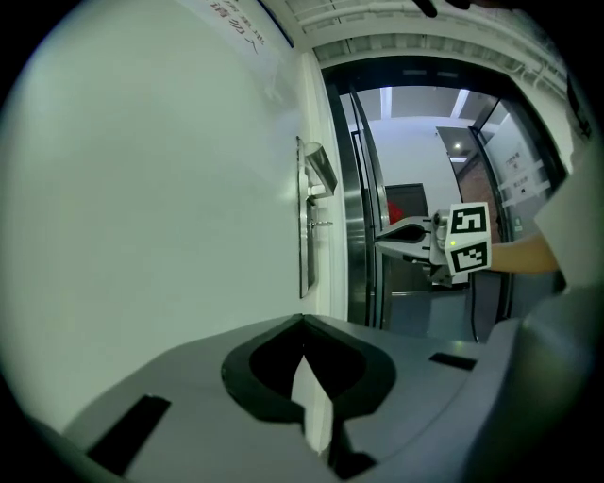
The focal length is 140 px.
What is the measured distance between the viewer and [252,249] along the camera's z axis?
15.2cm

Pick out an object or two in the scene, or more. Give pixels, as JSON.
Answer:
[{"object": "lit white ceiling", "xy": [415, 101]}]

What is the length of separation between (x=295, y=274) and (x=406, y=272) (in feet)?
9.741

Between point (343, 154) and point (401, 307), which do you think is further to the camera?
point (401, 307)

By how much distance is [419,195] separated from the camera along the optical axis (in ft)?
7.523

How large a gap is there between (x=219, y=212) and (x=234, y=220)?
0.018 meters

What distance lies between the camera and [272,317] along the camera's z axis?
0.172 metres

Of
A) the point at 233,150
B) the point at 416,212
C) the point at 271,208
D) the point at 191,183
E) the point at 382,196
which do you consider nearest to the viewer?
the point at 191,183

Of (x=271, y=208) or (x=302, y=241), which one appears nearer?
(x=271, y=208)

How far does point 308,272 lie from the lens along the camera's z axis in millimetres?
253

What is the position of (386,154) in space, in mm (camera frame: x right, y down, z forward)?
(1904, -1956, 2578)

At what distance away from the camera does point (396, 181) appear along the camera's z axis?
2.484m

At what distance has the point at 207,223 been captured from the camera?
105 millimetres

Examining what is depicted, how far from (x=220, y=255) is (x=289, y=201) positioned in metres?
0.147

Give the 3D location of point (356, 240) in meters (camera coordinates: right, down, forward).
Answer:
(0.227, -0.009, 0.557)

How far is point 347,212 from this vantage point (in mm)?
573

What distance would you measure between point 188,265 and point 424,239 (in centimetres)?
30.9

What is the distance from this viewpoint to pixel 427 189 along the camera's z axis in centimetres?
222.2
